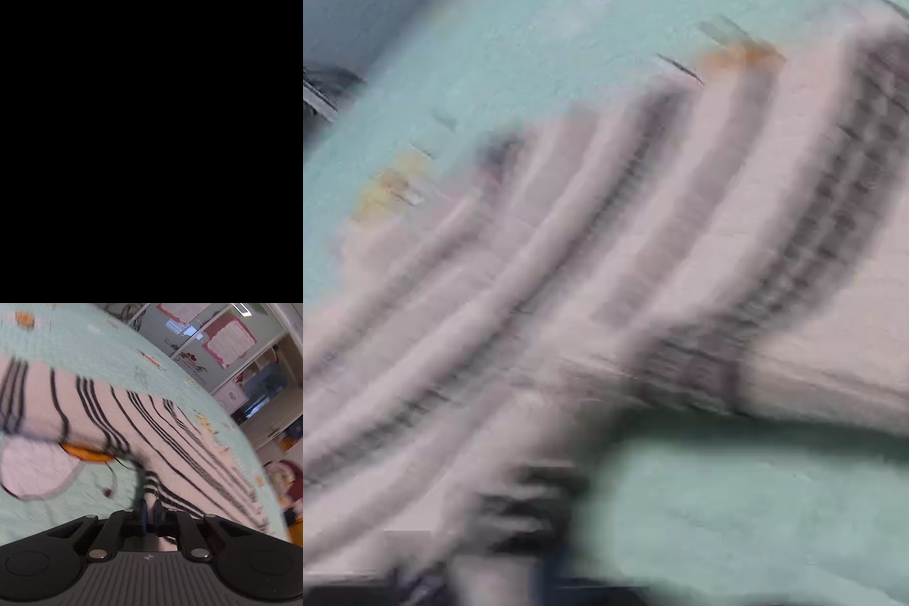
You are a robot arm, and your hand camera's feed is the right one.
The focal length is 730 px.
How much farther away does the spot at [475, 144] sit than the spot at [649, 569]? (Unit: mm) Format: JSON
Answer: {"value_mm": 299}
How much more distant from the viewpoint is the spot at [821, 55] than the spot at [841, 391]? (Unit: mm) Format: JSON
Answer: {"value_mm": 77}
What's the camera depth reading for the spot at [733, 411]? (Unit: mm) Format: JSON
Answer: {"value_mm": 137}
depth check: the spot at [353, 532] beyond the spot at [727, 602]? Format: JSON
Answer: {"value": true}
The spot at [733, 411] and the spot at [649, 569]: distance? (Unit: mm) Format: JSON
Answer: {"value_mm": 35}
